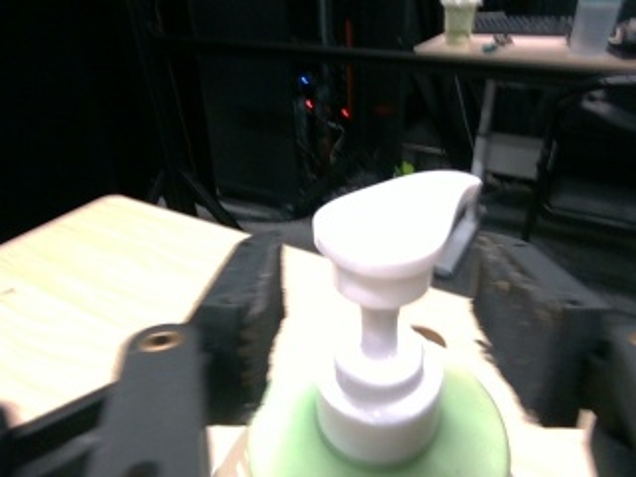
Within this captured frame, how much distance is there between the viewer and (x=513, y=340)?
0.257ft

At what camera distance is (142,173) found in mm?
1737

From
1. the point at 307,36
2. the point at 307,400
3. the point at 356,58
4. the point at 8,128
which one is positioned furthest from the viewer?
the point at 307,36

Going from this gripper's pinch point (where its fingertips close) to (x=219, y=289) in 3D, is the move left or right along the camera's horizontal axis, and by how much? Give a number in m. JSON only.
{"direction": "left", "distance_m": 0.032}

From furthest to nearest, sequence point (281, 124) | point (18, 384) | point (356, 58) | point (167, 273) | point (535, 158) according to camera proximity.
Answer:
point (281, 124) → point (535, 158) → point (356, 58) → point (167, 273) → point (18, 384)

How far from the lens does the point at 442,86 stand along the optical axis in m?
1.88

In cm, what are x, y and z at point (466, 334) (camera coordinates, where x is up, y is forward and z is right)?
(-9.3, 40.8, 14.3)

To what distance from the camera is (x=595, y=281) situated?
4.621 feet

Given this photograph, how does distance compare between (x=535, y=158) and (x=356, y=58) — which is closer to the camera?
(x=356, y=58)

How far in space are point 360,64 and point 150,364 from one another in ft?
3.50

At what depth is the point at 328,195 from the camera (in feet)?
6.59

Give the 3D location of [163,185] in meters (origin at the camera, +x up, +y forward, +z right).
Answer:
(0.195, 1.630, -0.568)

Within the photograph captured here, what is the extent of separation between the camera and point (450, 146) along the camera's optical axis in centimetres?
200.4

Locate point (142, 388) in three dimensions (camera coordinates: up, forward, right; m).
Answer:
(-0.019, 0.056, -0.022)

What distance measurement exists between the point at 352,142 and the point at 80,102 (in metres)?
1.16

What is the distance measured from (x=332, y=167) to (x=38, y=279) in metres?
1.60

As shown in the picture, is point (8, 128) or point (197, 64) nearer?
point (8, 128)

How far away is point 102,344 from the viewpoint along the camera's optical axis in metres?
0.43

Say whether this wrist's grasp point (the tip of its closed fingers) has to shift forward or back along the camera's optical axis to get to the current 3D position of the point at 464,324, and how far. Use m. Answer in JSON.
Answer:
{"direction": "forward", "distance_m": 0.308}

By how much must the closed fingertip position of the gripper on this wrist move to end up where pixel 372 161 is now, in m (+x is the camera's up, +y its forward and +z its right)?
(0.373, 1.950, 0.249)

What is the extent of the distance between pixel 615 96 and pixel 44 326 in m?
1.14

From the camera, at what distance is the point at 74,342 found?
0.43 metres

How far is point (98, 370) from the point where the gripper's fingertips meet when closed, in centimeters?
37.7

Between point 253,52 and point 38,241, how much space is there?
802mm

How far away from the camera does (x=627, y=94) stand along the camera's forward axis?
36.01 inches

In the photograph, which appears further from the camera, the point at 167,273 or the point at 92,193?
the point at 92,193

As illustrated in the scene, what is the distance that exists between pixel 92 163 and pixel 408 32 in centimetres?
118.4
